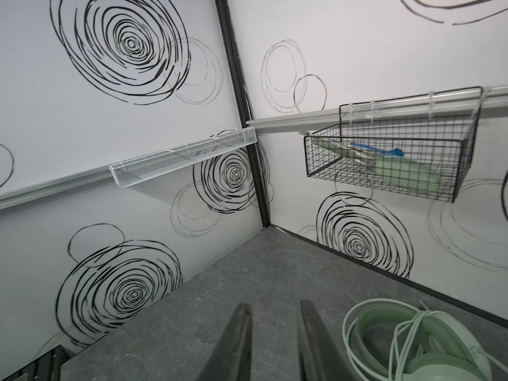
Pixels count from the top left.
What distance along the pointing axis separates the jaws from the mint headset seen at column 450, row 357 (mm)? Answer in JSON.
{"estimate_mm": 108}
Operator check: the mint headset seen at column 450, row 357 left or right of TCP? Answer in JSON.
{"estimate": "right"}
